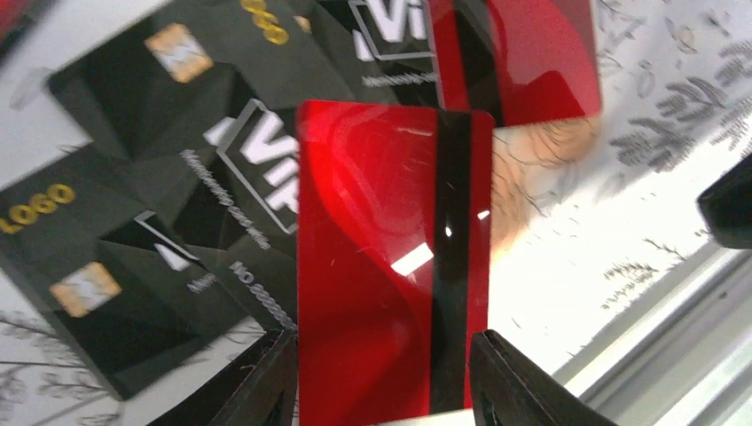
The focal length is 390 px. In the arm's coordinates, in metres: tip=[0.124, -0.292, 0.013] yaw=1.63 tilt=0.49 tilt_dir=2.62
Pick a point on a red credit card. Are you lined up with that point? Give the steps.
Red credit card: at (390, 248)
Spot straight below the gripper: (378, 341)
Gap right in the image ≈ 0.003 m
Gap up in the image ≈ 0.024 m
Image right, in the arm's axes = (cos(yaw), sin(yaw)) = (cos(1.63), sin(1.63)) = (-0.059, 0.998)
Image up, in the arm's axes = (-sin(yaw), cos(yaw)) = (-0.998, -0.059)
Move = gap right × image right + gap up × image up = 0.003 × (-0.059, 0.998) + 0.024 × (-0.998, -0.059) = (-0.024, 0.002) m
New position = tip + move = (0.124, -0.292) + (-0.024, 0.002) = (0.100, -0.290) m
Length of the move = √((-0.024)² + 0.002²) = 0.024 m
Lined up (within 0.02 m)? 0.024 ≥ 0.02, so no
